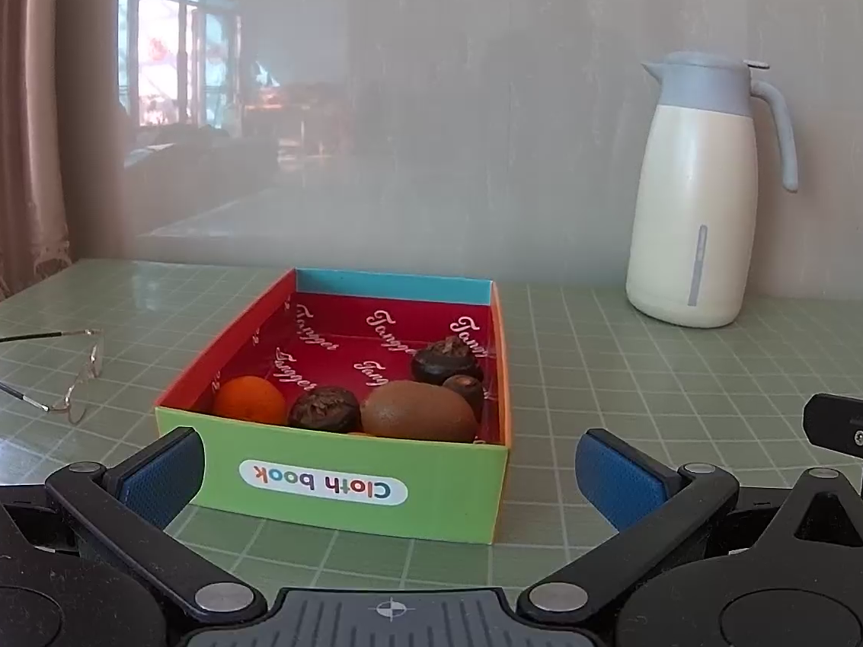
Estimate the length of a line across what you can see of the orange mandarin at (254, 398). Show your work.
Physical span ≈ 3.9 cm
Edges: (215, 393), (286, 403)
Span in pixels = √((286 - 215)² + (403 - 393)²) = 72 px
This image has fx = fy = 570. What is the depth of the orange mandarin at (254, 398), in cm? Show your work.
Distance from the camera = focal length · physical span / span in pixels = 570 · 3.9 / 72 = 30.9 cm
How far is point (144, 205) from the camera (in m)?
0.699
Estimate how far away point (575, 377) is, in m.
0.402
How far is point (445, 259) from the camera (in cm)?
64.8
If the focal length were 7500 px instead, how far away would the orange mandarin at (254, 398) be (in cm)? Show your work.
Distance from the camera = focal length · physical span / span in pixels = 7500 · 3.9 / 72 = 406.2 cm
